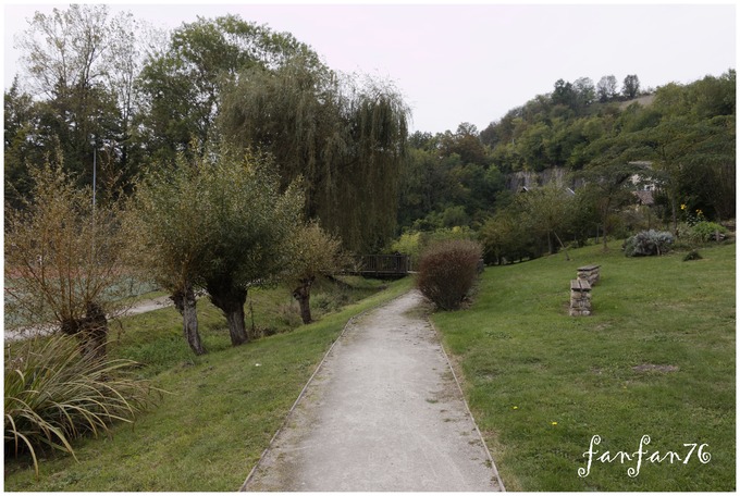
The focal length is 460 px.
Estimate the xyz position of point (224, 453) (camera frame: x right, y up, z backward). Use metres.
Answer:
(-1.53, -2.15, -4.84)

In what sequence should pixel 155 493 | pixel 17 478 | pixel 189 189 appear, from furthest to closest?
1. pixel 189 189
2. pixel 17 478
3. pixel 155 493

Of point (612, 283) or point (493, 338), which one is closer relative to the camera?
point (493, 338)

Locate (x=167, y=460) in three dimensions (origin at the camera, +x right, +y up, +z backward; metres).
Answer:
(-2.15, -2.25, -4.88)

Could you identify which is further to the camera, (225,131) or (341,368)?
(225,131)

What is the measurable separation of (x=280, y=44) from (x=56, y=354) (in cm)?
3023

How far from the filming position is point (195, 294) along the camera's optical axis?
12805mm

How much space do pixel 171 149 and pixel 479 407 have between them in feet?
105

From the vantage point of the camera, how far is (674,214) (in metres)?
20.7

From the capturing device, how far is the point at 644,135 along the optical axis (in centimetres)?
2142

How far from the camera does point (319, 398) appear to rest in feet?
21.0

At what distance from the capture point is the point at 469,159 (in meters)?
71.9

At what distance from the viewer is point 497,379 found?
666 centimetres

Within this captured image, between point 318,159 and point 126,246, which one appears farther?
point 318,159

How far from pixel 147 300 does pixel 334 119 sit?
11.1 meters

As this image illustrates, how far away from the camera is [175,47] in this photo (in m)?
30.7

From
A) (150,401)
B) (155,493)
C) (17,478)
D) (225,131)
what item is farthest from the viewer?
(225,131)

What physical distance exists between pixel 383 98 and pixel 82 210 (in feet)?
50.2

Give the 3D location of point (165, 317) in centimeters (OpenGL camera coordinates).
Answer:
(-685, -232, -1548)

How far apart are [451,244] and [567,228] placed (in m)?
16.6

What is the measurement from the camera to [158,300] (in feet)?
60.1

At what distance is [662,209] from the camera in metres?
28.2

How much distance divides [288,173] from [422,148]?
5358 centimetres
